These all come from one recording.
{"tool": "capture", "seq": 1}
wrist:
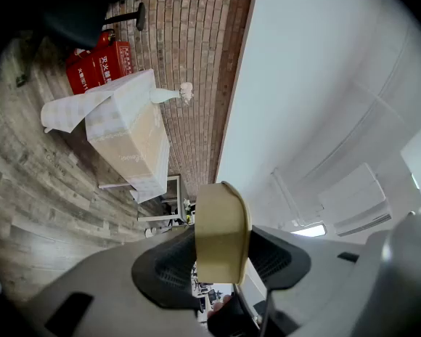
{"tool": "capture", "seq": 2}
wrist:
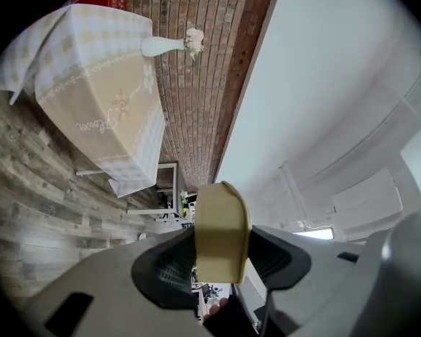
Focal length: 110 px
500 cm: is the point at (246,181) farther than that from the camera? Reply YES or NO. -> NO.
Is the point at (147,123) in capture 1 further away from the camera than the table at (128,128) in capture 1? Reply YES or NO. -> YES.
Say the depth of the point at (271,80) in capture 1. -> 81.2 cm.
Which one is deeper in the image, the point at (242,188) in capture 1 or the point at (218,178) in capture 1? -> The point at (242,188) in capture 1.
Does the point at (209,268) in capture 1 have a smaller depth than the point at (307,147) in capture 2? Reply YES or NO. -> YES.
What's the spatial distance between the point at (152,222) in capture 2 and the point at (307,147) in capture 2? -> 347.9 cm.
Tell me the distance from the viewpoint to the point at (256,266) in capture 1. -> 6.4 cm.
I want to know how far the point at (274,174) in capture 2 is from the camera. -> 248.4 cm.
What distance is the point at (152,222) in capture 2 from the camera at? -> 212.7 cm.
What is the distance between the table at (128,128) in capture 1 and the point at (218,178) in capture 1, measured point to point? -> 188.9 cm.
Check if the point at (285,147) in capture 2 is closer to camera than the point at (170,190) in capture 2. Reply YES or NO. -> YES.
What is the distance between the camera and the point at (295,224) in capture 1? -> 166.3 cm.
